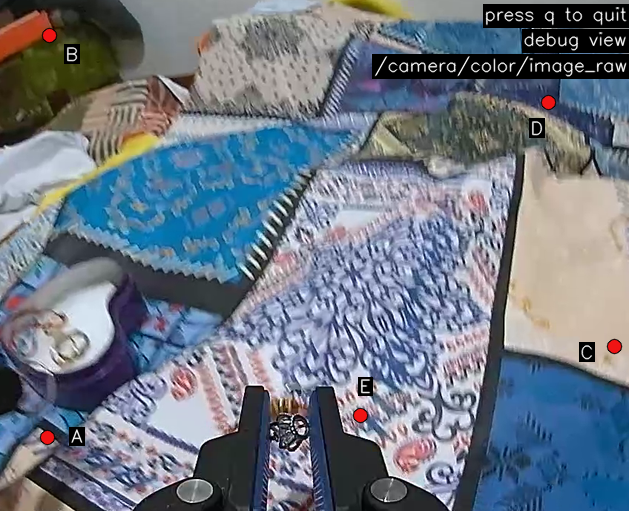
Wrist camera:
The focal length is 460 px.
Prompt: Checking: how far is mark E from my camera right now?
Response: 18.0 cm

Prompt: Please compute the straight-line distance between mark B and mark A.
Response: 159.3 cm

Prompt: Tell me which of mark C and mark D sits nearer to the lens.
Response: mark C

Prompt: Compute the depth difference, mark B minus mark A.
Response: 107.1 cm

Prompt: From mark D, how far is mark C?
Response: 47.0 cm

